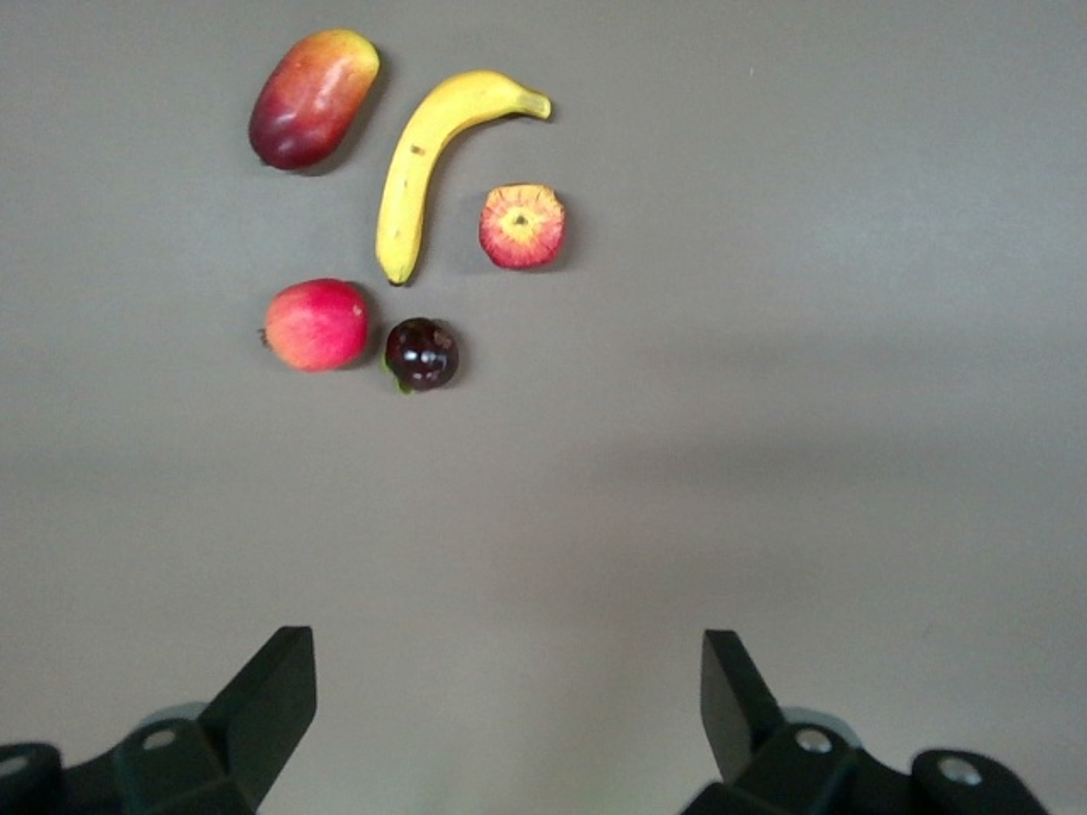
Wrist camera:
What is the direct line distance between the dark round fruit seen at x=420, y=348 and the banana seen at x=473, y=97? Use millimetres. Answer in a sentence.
Taking depth into account, the dark round fruit seen at x=420, y=348 and the banana seen at x=473, y=97 are 198 mm apart.
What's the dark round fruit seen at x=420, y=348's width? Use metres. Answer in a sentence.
Measured across, the dark round fruit seen at x=420, y=348 comes to 0.058 m.
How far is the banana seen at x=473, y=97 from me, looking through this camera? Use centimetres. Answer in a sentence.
The z-distance from the camera to the banana seen at x=473, y=97 is 50.4 cm.
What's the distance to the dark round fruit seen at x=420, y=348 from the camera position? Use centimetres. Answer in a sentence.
The z-distance from the camera to the dark round fruit seen at x=420, y=348 is 52.5 cm.
